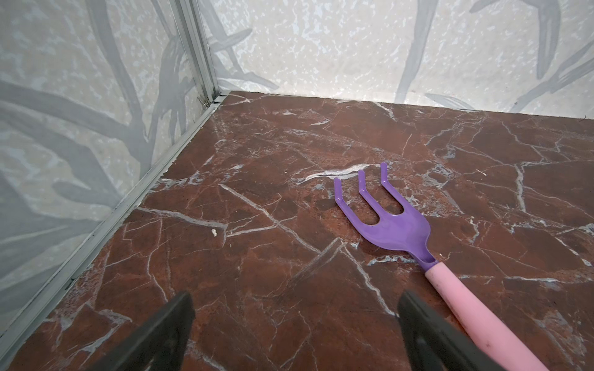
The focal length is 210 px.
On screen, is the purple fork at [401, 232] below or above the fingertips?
above
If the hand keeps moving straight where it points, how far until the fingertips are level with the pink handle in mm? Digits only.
16
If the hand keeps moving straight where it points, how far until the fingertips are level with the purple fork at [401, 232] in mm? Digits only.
93
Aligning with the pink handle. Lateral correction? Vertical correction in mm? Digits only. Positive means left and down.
-130, 56
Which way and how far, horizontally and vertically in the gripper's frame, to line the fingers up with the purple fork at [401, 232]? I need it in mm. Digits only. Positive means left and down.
-101, 38
